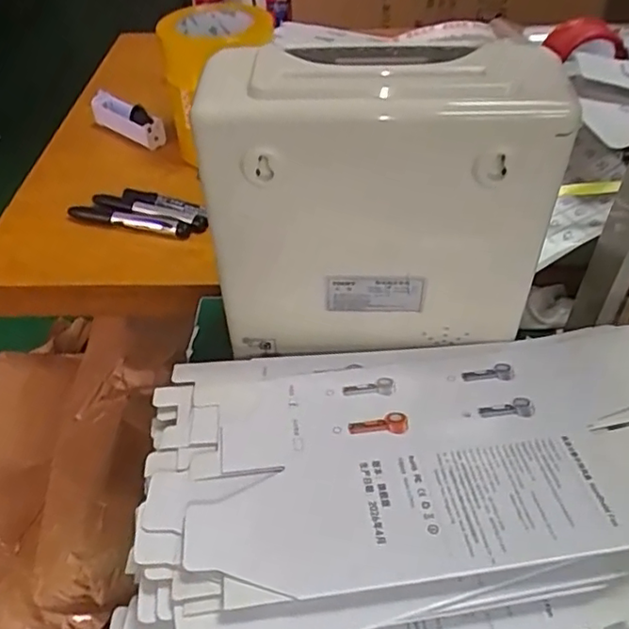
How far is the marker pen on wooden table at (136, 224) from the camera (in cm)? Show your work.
Edges: (67, 210), (190, 231)
Real size: about 12.4 cm
Apparent size = sqrt((190 - 67)^2 + (231 - 210)^2) = 125 px
Focal length: about 610 px
Distance = focal length * real size / apparent size = 610 * 12.4 / 125 = 60.5 cm
